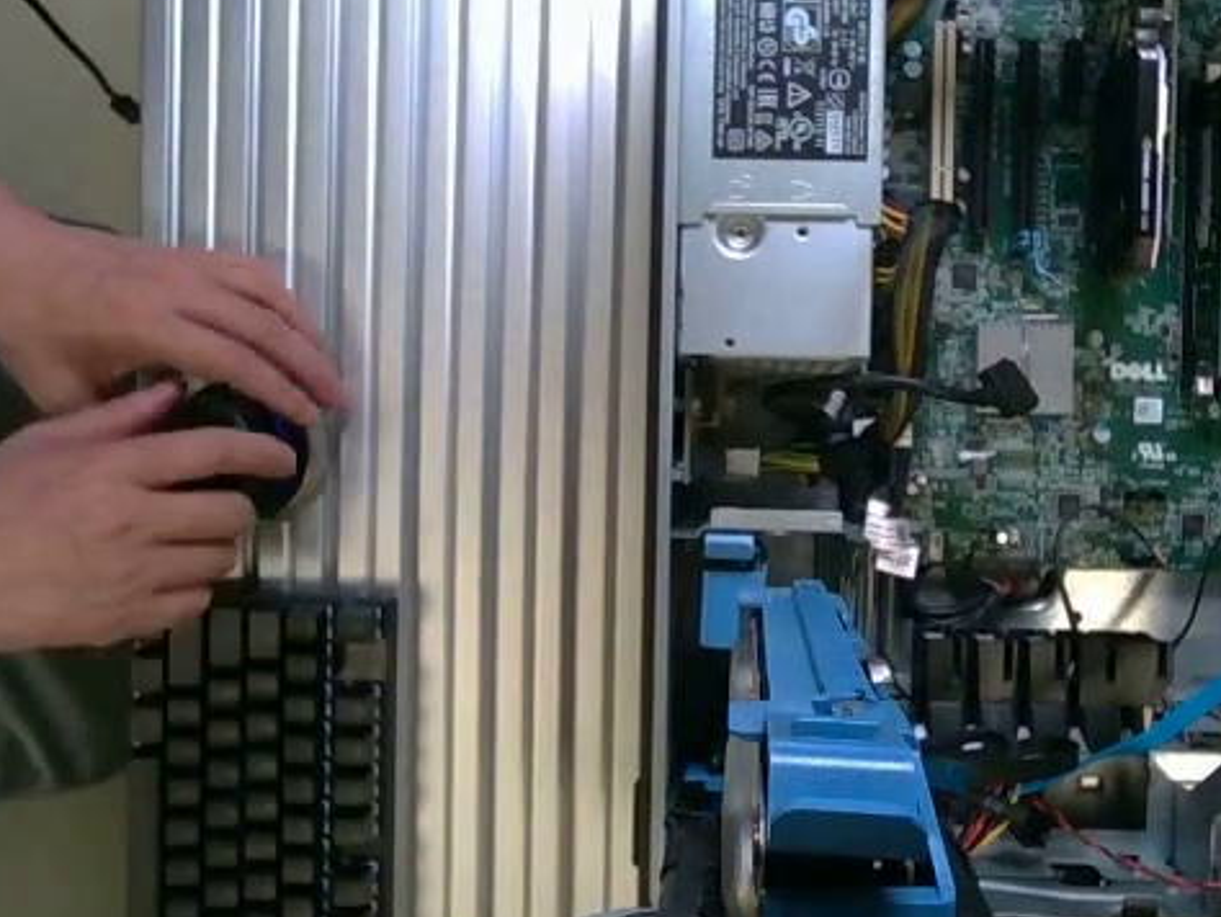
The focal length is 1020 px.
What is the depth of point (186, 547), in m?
0.43
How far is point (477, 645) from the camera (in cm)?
51.0
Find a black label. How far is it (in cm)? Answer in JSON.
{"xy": [794, 21], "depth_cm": 32.8}
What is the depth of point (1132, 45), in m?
0.42
